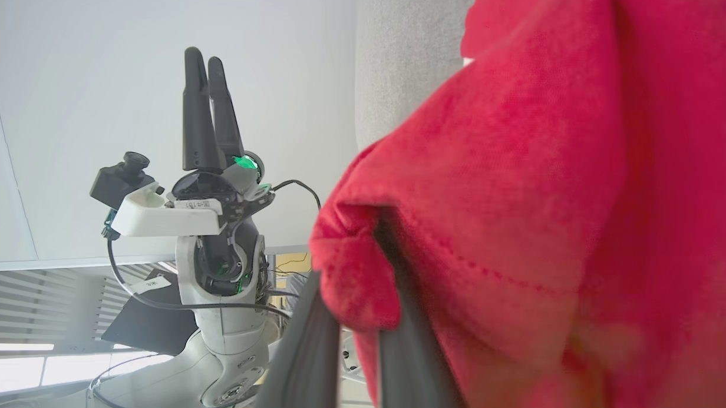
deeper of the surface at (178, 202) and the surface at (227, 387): The surface at (227, 387)
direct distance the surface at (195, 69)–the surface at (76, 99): 65 cm
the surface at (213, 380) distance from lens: 31 cm
